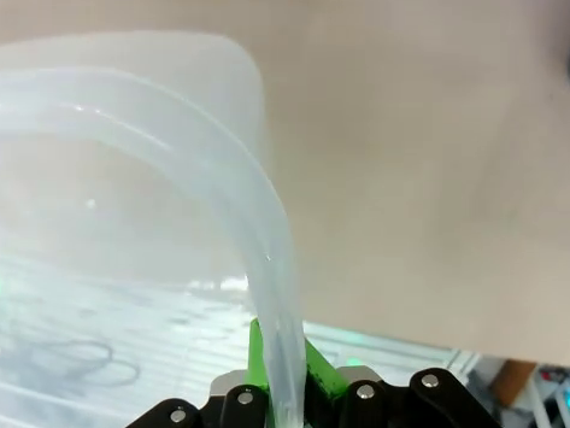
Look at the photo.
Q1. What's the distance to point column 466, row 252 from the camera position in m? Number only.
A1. 0.389

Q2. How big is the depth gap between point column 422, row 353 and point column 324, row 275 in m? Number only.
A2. 0.071

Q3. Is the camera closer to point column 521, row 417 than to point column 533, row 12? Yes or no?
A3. no

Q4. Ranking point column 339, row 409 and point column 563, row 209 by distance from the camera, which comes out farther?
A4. point column 563, row 209

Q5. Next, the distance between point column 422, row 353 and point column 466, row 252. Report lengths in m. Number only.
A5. 0.159

